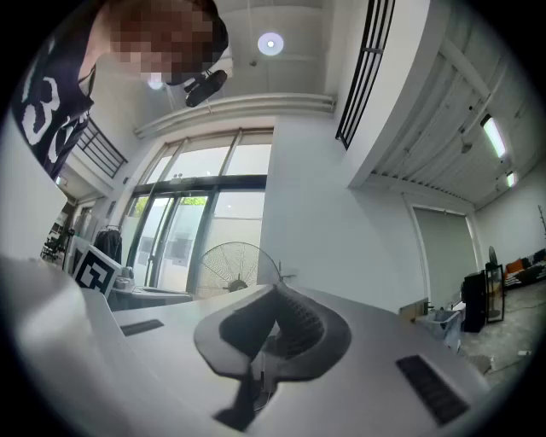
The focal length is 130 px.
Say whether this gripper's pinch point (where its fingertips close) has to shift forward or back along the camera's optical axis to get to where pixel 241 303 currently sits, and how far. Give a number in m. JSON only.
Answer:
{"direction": "back", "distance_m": 0.031}

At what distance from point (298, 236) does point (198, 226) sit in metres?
1.650

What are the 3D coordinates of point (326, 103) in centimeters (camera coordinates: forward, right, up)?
(255.4, 131.9, 303.0)

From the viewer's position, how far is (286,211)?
168.3 cm

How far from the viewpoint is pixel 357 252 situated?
1448mm

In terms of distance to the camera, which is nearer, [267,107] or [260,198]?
[260,198]

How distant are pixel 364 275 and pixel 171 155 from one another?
502.6 cm

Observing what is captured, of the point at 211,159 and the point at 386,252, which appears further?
the point at 211,159

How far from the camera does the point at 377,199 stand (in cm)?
176.4

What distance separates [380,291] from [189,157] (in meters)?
4.565

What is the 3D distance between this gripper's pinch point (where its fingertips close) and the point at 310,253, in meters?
1.457

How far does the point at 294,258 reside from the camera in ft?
4.730

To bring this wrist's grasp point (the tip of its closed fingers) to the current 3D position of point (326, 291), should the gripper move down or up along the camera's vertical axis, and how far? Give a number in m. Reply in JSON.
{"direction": "down", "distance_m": 0.740}

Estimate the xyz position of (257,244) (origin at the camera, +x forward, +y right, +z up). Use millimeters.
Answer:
(1838, -264, -351)

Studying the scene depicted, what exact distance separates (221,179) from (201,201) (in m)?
0.546

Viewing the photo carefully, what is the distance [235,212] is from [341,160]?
2.095 metres

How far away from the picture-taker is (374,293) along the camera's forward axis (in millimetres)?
1235

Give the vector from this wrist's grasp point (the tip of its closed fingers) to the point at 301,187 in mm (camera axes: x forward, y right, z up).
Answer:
(1730, 388, 534)

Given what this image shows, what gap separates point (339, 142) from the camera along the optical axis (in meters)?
2.337

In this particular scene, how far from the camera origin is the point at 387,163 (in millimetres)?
1608

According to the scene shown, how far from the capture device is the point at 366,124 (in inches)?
47.16

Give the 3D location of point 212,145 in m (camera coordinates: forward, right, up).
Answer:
(2.917, -1.663, 1.961)

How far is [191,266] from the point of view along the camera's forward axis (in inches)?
68.35

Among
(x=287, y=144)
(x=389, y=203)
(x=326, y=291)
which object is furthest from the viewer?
(x=287, y=144)

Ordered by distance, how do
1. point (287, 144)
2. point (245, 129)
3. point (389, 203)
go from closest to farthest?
point (389, 203) < point (287, 144) < point (245, 129)

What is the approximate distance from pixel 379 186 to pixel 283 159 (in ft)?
5.591

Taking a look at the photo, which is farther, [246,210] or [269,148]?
[269,148]
